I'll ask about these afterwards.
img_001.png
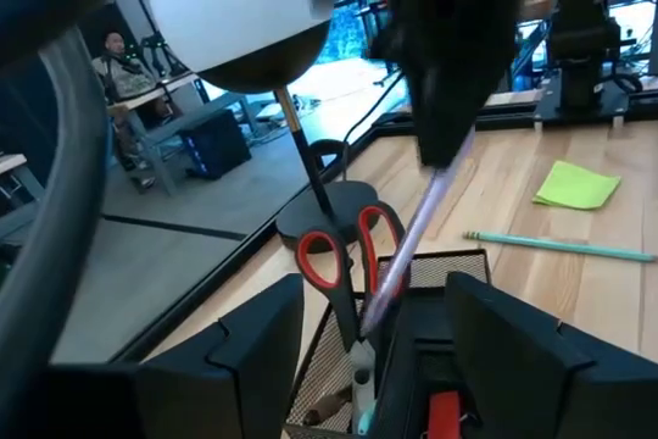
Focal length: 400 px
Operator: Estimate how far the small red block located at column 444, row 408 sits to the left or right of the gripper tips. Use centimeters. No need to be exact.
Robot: right by 6 cm
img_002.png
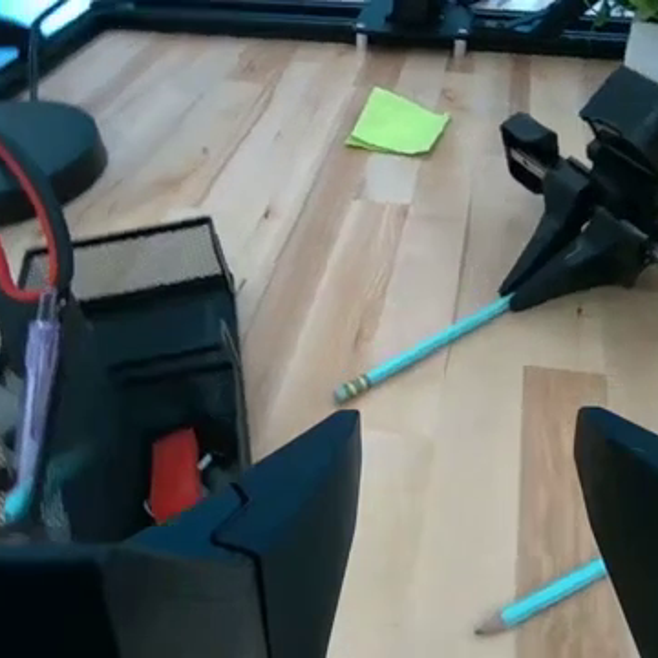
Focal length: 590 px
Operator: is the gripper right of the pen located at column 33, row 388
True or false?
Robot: true
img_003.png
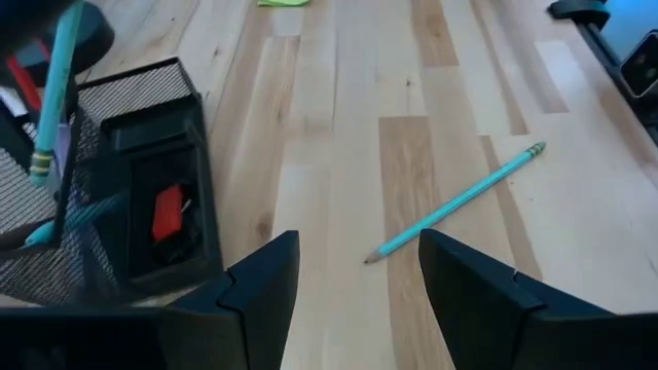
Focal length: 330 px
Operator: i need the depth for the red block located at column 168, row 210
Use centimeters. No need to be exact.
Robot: 26 cm
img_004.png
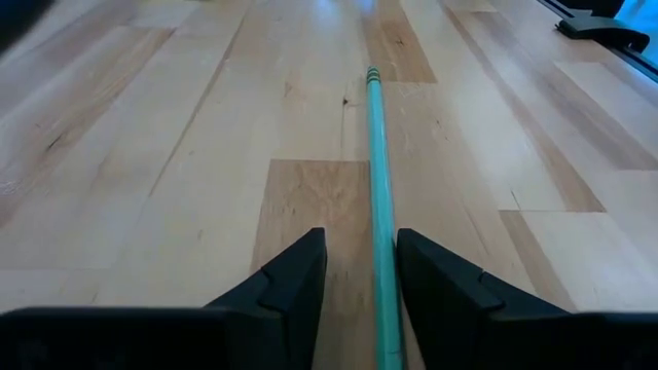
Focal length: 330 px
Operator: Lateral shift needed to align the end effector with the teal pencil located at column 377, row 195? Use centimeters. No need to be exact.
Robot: right by 1 cm
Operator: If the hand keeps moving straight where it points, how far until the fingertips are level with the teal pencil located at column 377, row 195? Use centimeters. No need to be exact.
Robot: 3 cm
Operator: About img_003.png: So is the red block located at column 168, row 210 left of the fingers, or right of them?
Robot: left
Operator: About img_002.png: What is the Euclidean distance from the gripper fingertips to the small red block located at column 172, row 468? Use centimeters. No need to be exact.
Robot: 21 cm
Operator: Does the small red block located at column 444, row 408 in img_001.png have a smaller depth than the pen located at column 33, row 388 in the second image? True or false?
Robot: false
